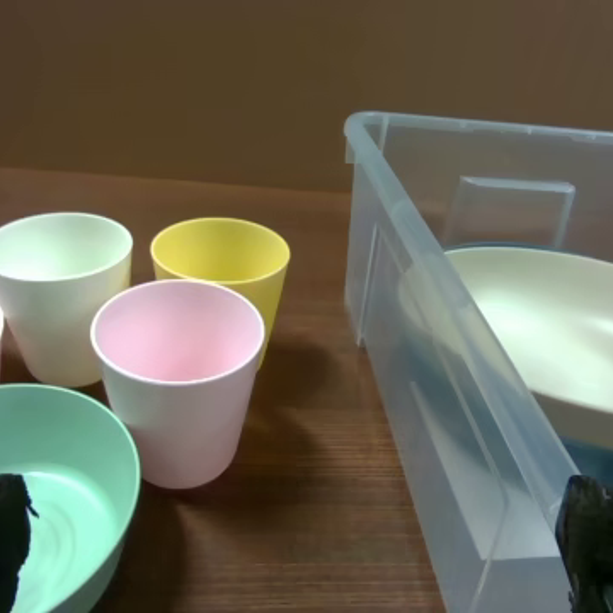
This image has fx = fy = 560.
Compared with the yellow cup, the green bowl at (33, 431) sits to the left in the photo.
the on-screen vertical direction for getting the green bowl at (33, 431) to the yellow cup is up
